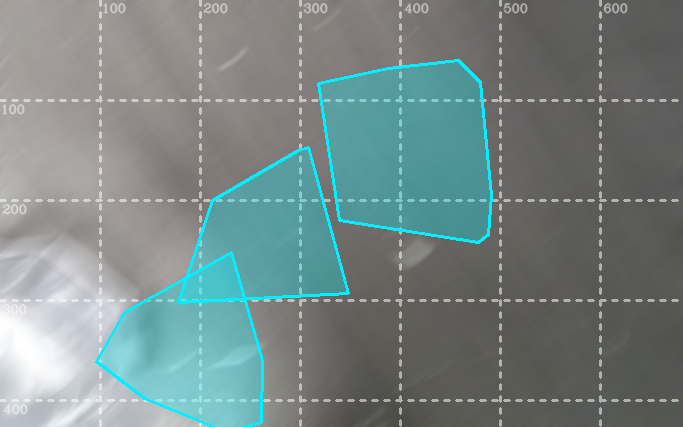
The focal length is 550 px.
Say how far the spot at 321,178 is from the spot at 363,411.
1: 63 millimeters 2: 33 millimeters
1
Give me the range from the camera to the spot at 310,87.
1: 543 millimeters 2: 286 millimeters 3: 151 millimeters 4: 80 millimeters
3
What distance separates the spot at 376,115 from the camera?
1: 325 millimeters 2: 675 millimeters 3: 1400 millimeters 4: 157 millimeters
4
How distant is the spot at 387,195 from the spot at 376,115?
21 millimeters.
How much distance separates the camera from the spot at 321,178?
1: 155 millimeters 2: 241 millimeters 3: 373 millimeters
1
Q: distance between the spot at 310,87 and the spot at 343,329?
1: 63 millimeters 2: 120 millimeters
1
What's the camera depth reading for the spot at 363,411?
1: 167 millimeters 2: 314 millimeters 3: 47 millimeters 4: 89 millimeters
1
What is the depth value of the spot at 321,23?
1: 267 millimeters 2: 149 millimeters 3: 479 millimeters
2
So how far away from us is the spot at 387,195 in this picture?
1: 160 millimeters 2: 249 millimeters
1
